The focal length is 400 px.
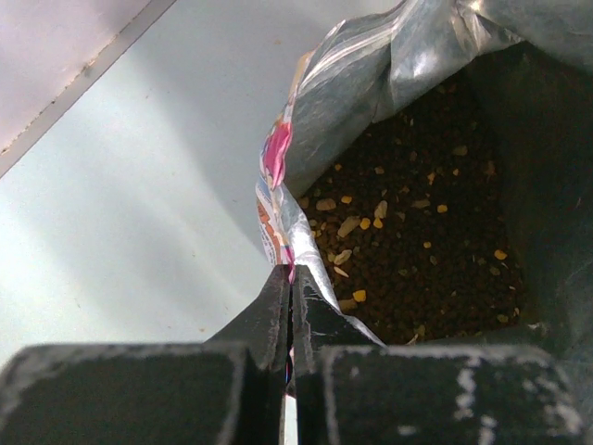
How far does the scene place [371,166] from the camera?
0.351 m

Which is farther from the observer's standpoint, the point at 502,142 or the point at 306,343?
the point at 502,142

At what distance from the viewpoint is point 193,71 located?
0.441 metres

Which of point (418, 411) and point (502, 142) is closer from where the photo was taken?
point (418, 411)

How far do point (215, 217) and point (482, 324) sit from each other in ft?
0.931

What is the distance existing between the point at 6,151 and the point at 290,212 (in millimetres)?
491

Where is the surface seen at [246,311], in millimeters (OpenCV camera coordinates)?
(-12, 22, 96)

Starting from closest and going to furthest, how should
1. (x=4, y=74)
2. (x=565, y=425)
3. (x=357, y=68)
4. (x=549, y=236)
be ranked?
(x=565, y=425), (x=357, y=68), (x=549, y=236), (x=4, y=74)

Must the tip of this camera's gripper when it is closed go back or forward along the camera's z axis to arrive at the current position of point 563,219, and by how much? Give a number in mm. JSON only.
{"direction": "forward", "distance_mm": 114}

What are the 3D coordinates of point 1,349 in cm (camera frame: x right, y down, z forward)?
(-35.4, 15.1, 47.3)

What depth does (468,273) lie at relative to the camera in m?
0.343

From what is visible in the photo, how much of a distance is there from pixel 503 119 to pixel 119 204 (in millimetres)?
397

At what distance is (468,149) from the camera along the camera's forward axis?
1.120 ft

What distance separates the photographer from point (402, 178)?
0.355m

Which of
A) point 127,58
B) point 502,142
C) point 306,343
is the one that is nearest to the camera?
point 306,343

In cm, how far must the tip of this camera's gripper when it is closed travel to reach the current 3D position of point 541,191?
23.7

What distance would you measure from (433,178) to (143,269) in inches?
12.79

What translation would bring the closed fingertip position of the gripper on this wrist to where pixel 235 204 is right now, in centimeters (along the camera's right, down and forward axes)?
(-6.5, -3.8, 28.9)

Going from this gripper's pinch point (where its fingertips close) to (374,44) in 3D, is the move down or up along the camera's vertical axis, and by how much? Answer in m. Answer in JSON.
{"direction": "up", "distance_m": 0.083}

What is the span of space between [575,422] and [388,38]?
14.3 cm

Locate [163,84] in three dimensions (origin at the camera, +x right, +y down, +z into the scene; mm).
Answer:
(-149, -154, 445)

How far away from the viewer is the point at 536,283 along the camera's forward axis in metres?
0.302

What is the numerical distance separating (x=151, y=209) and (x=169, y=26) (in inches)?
8.07

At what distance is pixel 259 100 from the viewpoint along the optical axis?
0.433 metres

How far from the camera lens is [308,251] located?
13.3cm

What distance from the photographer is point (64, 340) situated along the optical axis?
46.5 centimetres

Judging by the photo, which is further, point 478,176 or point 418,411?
point 478,176
